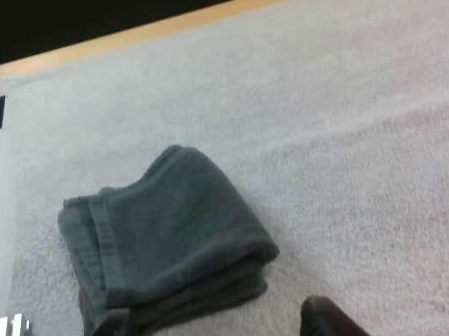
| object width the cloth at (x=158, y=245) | 6 inches. |
